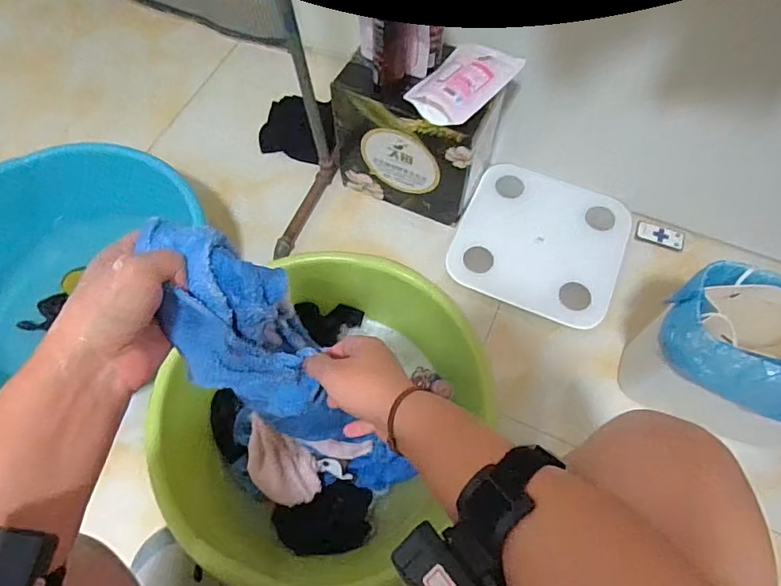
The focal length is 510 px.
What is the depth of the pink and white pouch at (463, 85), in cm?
79.0
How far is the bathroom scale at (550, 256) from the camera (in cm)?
95.3
